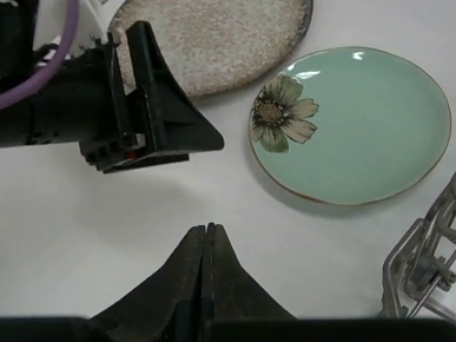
For my lab report, what is the width of the mint plate at pixel column 363, row 126 in m? Number only.

0.195

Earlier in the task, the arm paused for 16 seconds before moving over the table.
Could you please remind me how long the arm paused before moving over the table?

The arm paused for 16 seconds.

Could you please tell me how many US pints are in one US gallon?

Eight pints

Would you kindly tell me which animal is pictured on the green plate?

It's a flower, not an animal.

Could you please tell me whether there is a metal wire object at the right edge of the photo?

Yes, there is.

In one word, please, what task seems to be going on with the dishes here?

Tidying

